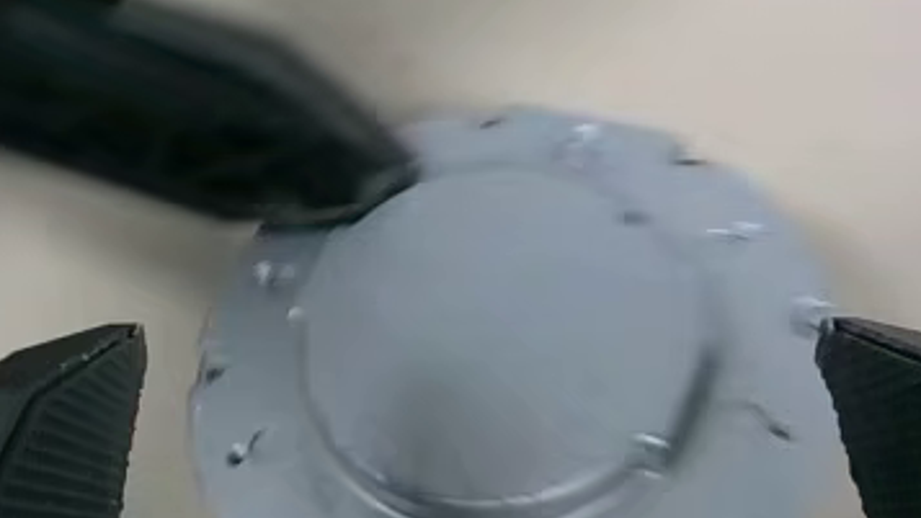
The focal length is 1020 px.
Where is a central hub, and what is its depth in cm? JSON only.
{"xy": [506, 333], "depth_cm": 14.5}
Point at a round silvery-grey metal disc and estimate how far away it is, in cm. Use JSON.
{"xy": [517, 423], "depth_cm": 13.9}
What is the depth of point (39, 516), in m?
0.07
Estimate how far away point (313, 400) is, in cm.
14.8
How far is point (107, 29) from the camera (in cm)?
13.8
